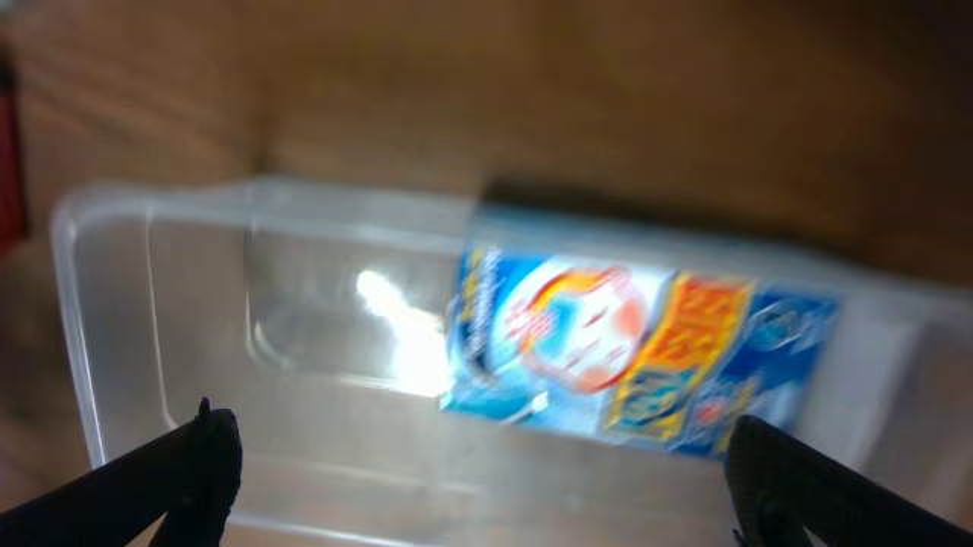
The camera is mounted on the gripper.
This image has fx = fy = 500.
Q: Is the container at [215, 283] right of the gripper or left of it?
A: left
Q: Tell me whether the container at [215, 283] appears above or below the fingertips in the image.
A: above
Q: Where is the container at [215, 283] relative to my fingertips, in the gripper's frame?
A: 151 millimeters left, then 50 millimeters down, then 176 millimeters forward
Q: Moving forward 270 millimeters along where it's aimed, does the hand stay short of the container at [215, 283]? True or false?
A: false
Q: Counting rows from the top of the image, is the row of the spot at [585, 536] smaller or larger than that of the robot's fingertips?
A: larger
